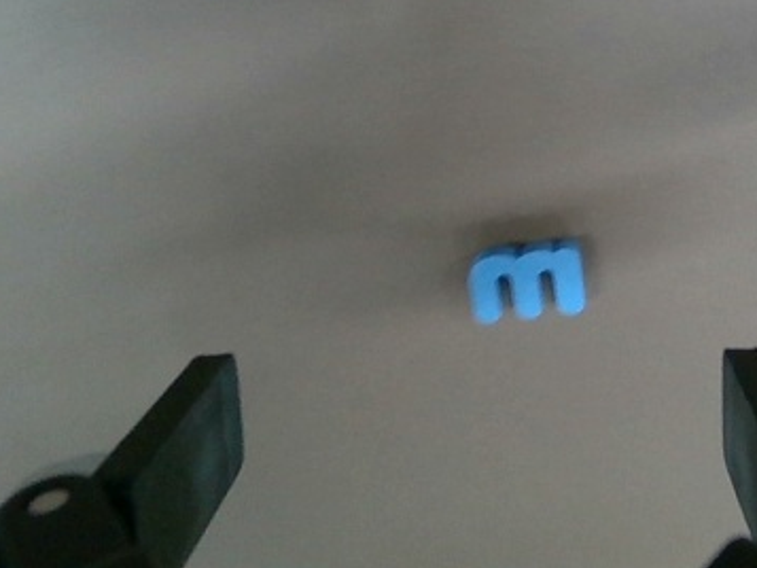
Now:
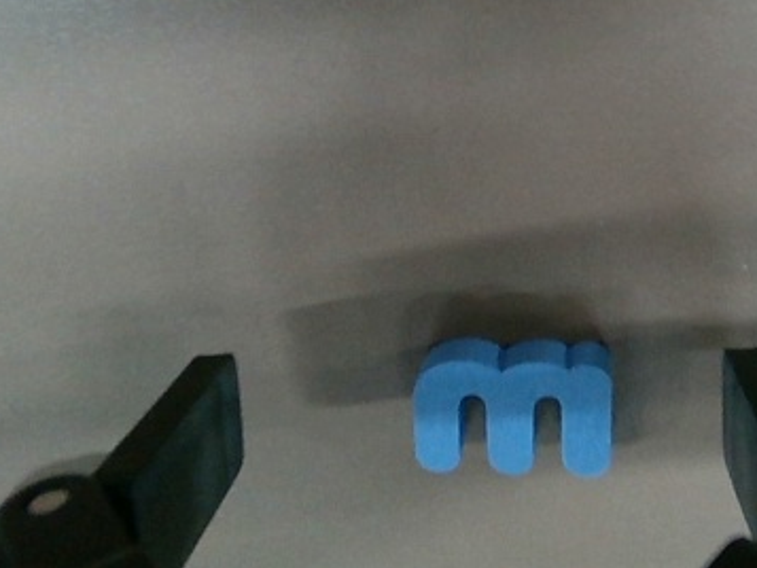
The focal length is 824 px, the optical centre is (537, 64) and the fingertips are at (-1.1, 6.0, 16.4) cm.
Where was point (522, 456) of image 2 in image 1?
[535, 306]
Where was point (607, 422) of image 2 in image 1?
[580, 279]
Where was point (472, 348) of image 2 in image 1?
[500, 250]
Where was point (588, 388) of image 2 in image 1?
[568, 261]
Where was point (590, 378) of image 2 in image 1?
[568, 255]
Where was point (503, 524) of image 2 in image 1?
[529, 347]
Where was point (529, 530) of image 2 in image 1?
[544, 349]
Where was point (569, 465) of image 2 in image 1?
[562, 307]
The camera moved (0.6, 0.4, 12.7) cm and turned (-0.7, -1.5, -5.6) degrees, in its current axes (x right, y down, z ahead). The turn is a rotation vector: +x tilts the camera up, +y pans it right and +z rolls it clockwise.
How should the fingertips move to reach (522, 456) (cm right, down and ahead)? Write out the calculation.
Match in image 1: (535, 306)
Lens distortion: small
With the camera's turn undone = (535, 306) rotated by (0.7, 1.5, 5.6) degrees = (533, 295)
Disparity in y = 295 - 456 = -161 px
Pixels from centre = 295 - 64 = 231 px
Depth = (focal length * move down - pixels from centre * move ahead) / disparity = (824 * 0.4 - 231 * 12.7) / (-161) = (329.6 - 2933.7) / (-161) = -2604.1 / (-161) = 16.2 cm
Right of the camera = (x - centre x) * depth / focal length = (522 - 537) * 16.2 / 824 = -0.3 cm
Down from the camera = (y - centre y) * depth / focal length = (456 - 64) * 16.2 / 824 = 7.7 cm
Offset = (right, down, depth) - fingertips = (-0.3, 7.7, 16.2) - (-1.1, 6.0, 16.4) = (0.8, 1.7, -0.2) cm
Between the fingers? maybe
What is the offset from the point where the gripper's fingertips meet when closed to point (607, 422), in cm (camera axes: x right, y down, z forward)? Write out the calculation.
Match in image 1: (580, 279)
Lens distortion: small
With the camera's turn undone = (580, 279) rotated by (0.7, 1.5, 5.6) degrees = (581, 273)
Disparity in y = 273 - 422 = -149 px
Pixels from centre = 273 - 64 = 209 px
Depth = (focal length * move down - pixels from centre * move ahead) / disparity = (824 * 0.4 - 209 * 12.7) / (-149) = (329.6 - 2654.3) / (-149) = -2324.7 / (-149) = 15.6 cm
Right of the camera = (x - centre x) * depth / focal length = (607 - 537) * 15.6 / 824 = 1.3 cm
Down from the camera = (y - centre y) * depth / focal length = (422 - 64) * 15.6 / 824 = 6.8 cm
Offset = (right, down, depth) - fingertips = (1.3, 6.8, 15.6) - (-1.1, 6.0, 16.4) = (2.4, 0.8, -0.8) cm
Between the fingers? maybe
